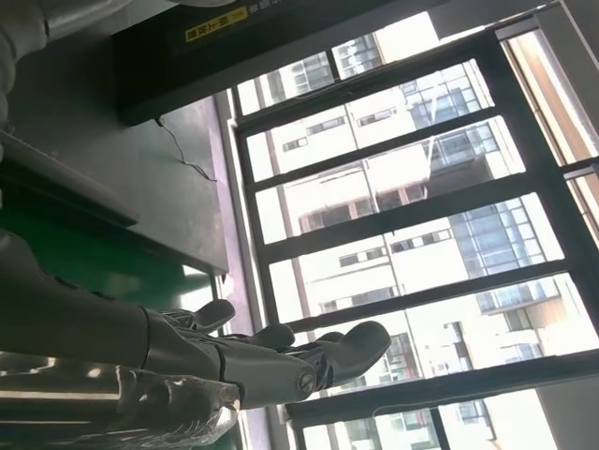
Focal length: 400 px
- Using depth, how far is the spot at <576, 322> from the spot at <552, 53>?
[A] 1.65m [B] 2.55m
- [A] 1.65m
- How far away from the viewer does the spot at <474, 250> sit?
[A] 0.57m [B] 1.21m [C] 2.56m [D] 0.27m
- [C] 2.56m
- Of the two, the spot at <85, 132> and the spot at <514, 78>, which one is farther back?
[A] the spot at <85, 132> [B] the spot at <514, 78>
- [B] the spot at <514, 78>
- If I'm looking through this camera, how far away is the spot at <377, 422>?
[A] 1.38m [B] 2.39m [C] 4.14m
- [B] 2.39m
- i need the depth for the spot at <529, 328>
[A] 2.34m [B] 4.89m
- [A] 2.34m
- How far is the spot at <576, 322> from me, looking through this camera?
[A] 2.27m [B] 3.60m [C] 5.71m
- [A] 2.27m
- Estimate the real-world distance between the spot at <514, 78> and the spot at <377, 422>.
[A] 9.08m [B] 4.64m [C] 2.37m [D] 17.76m
- [C] 2.37m
- Tell me the distance between the camera and the spot at <552, 53>.
[A] 2.62m [B] 4.13m
- [A] 2.62m
